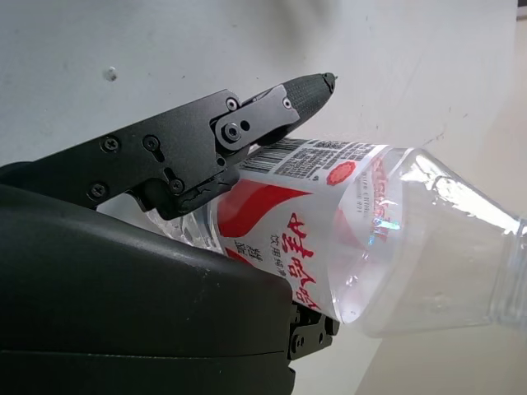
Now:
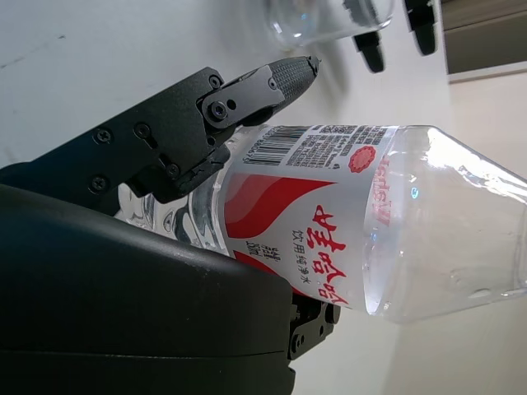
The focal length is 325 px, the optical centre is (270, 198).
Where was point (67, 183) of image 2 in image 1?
on the gripper
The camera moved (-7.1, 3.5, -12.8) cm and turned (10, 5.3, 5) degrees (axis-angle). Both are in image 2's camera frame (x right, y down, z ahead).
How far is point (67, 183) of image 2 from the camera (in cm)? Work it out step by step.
Same point in image 1: it moves with the camera, so can't triangulate
Depth by eye ≈ 6.8 cm
